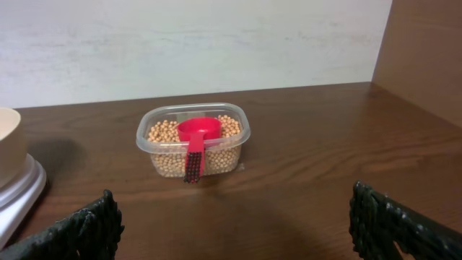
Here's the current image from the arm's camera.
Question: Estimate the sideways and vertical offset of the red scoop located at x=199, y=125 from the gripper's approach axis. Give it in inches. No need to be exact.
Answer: The gripper should go 2 in to the left and 3 in down.

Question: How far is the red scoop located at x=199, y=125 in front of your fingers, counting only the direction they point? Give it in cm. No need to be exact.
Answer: It's 26 cm.

